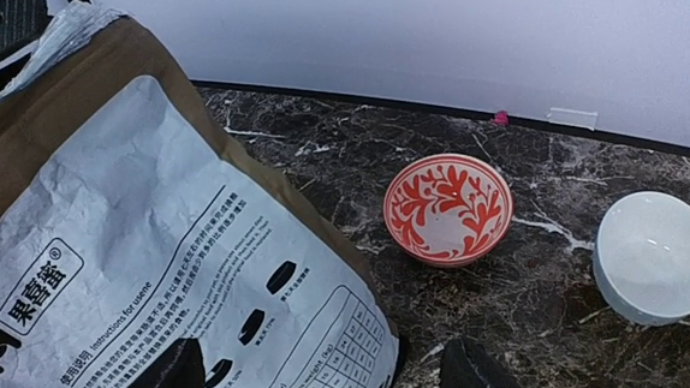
Distance from the fingertips to the white bowl at <656, 248>: 353 mm.
From the hand's current position, the red-patterned bowl at <447, 208> is to the right.
The fingertips would come level with the red-patterned bowl at <447, 208> after a forward move of 266 mm.
